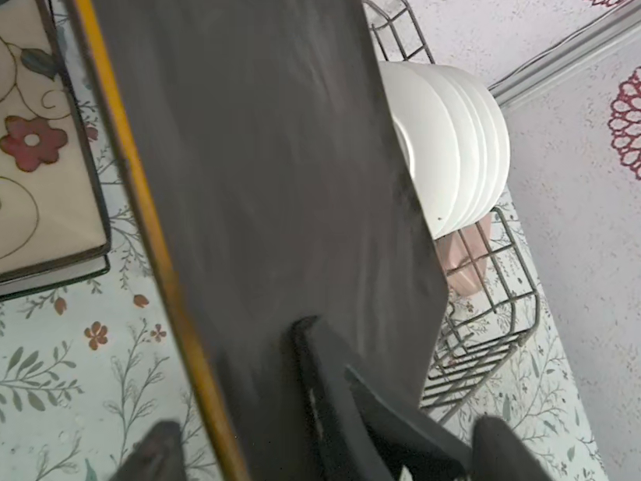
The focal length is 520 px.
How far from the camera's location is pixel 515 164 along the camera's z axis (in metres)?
0.965

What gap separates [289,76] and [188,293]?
3.53 inches

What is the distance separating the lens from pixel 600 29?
0.826 meters

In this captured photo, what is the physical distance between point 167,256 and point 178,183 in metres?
0.014

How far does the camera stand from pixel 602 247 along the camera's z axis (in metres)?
0.855

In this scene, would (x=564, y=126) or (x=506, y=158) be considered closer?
(x=506, y=158)

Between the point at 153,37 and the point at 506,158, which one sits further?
the point at 506,158

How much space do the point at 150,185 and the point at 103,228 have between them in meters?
0.294

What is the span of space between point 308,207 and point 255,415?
6.7cm

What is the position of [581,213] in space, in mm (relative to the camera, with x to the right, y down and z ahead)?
(441, -47, 879)

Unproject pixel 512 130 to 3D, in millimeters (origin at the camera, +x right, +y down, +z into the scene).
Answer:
(363, -199, 967)

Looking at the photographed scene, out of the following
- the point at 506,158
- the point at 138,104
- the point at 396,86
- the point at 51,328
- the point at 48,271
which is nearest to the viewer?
the point at 138,104

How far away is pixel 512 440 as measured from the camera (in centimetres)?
8.9

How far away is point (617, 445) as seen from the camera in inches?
33.37

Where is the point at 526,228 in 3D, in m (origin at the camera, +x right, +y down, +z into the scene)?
(0.373, -0.025, 0.950)

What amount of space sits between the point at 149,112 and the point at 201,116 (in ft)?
0.064

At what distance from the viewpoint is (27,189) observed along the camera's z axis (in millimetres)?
343

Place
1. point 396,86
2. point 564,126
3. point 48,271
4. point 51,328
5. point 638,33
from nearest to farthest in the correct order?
point 48,271 < point 51,328 < point 396,86 < point 638,33 < point 564,126

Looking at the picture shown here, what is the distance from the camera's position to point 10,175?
33.9cm

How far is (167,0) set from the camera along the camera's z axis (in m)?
0.110

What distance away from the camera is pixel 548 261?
36.32 inches

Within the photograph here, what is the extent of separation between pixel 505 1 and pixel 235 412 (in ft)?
2.566

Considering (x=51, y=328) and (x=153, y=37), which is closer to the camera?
(x=153, y=37)
